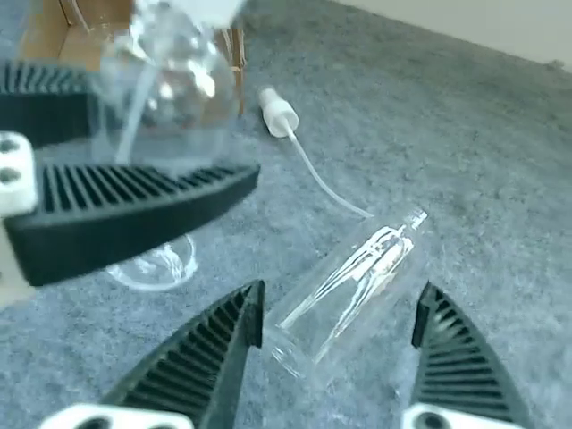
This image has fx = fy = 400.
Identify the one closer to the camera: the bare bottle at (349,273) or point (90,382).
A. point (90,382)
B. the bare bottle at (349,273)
A
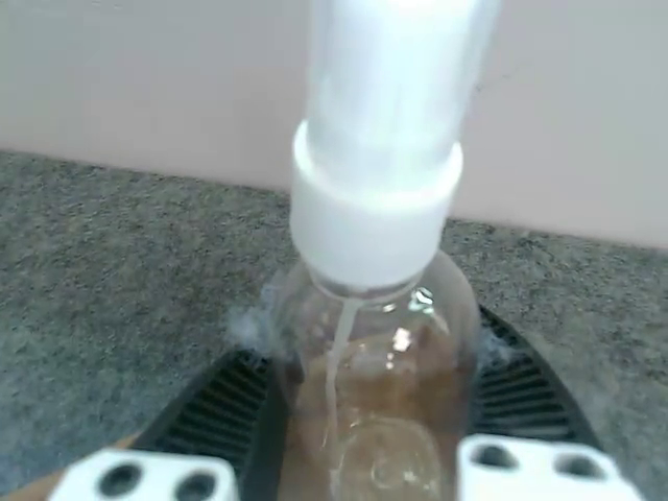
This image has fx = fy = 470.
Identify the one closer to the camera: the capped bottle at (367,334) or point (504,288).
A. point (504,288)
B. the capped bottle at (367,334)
B
